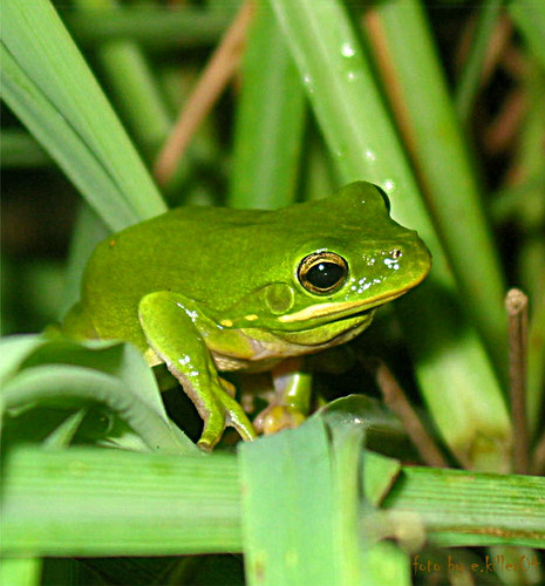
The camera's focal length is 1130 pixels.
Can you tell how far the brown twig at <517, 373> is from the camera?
136 mm from the camera.
